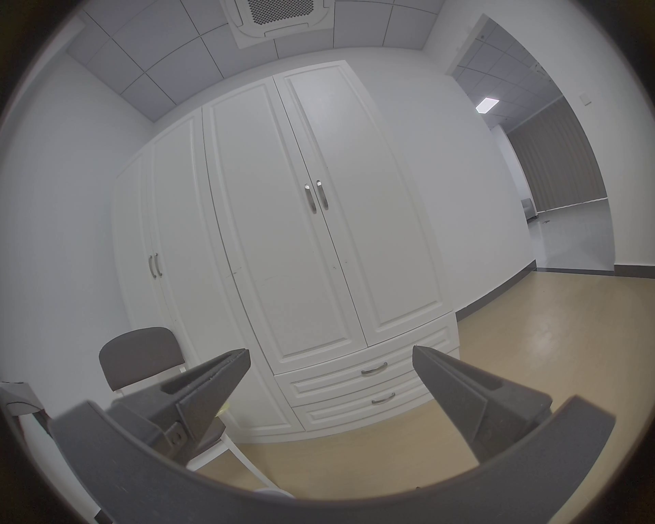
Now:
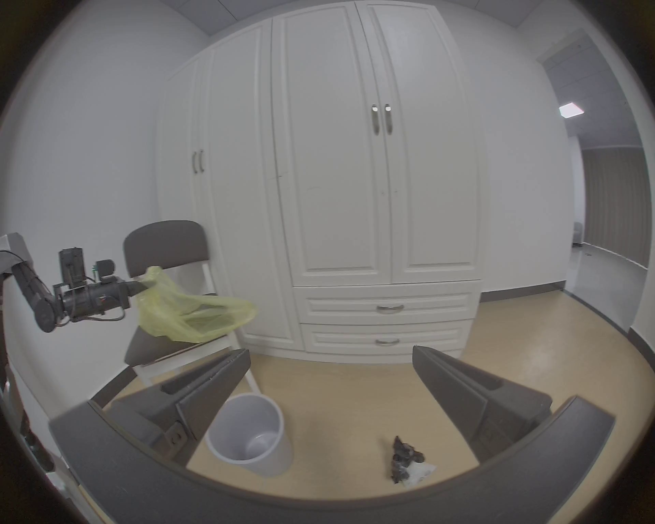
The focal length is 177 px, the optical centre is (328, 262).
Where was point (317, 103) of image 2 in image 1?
[253, 194]
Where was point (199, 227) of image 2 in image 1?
[168, 331]
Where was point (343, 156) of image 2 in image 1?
[288, 241]
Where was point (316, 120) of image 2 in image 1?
[256, 212]
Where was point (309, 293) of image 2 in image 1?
[292, 377]
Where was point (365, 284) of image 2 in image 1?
[343, 355]
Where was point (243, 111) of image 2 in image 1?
[188, 211]
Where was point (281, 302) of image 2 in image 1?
[267, 391]
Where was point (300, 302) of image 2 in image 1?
[285, 388]
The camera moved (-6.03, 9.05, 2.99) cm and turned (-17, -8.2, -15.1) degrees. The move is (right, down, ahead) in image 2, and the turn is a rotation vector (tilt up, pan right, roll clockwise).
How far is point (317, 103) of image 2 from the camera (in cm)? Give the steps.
In image 1: (253, 194)
Lens distortion: too large to triangulate
Depth by eye ≈ 50.4 cm
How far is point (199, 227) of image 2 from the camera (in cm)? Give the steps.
In image 1: (168, 331)
Lens distortion: too large to triangulate
Depth by eye ≈ 69.8 cm
